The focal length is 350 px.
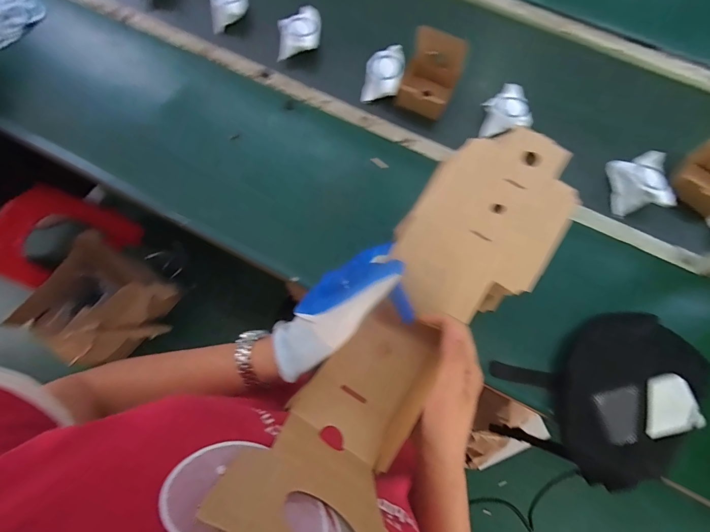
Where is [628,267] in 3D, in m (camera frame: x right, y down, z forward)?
(0.526, 0.002, 0.664)

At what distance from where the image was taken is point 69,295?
1.12 meters

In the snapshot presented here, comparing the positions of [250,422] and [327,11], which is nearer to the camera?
[250,422]

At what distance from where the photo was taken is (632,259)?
65.7 centimetres

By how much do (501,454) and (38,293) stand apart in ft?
5.18

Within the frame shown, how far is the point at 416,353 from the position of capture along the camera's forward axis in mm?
363

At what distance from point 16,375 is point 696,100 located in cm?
136.3

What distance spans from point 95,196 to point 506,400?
5.209 feet

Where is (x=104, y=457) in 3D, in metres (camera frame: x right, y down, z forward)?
(-0.137, 0.104, 0.189)

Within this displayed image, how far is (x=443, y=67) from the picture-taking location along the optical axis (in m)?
0.68

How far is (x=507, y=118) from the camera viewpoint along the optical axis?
68.5cm

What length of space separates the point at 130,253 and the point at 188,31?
31.37 inches

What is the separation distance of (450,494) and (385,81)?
0.69m

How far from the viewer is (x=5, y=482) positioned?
17.1cm

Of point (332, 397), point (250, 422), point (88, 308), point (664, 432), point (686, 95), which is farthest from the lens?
point (88, 308)

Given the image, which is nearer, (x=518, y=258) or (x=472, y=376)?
(x=472, y=376)

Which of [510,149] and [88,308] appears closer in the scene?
[510,149]

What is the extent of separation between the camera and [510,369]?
0.56 metres

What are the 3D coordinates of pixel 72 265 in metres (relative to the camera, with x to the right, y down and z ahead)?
(-0.863, -0.002, 1.057)

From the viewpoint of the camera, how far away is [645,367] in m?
0.54

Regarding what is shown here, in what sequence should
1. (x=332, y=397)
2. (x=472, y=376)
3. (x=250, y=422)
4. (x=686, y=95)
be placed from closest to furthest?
1. (x=250, y=422)
2. (x=472, y=376)
3. (x=332, y=397)
4. (x=686, y=95)

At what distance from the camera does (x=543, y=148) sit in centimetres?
54.9

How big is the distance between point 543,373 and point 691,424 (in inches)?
7.89
